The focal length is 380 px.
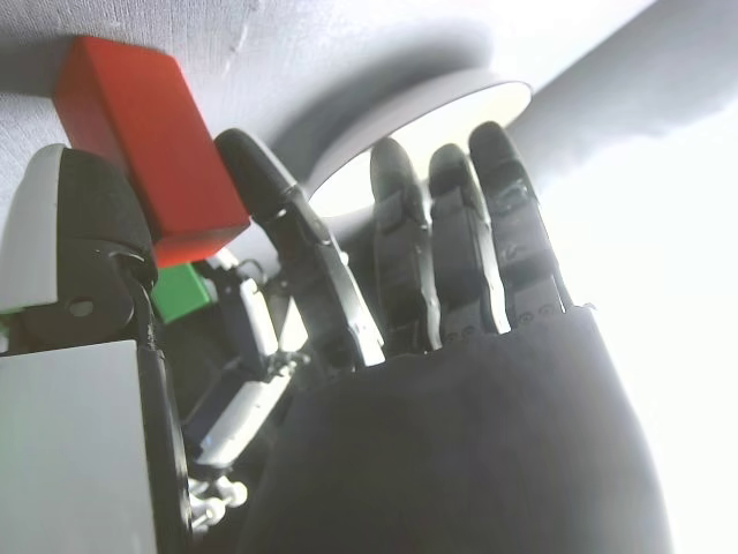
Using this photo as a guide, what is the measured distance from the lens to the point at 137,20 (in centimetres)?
10.3

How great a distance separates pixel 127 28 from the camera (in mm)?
104

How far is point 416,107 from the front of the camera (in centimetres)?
20.8

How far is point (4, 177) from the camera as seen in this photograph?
134mm

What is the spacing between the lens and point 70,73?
0.101m

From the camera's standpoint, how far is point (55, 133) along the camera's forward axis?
5.00 inches

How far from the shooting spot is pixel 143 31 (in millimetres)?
107

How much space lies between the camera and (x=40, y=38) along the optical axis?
9.3cm

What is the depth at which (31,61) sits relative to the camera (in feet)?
0.322
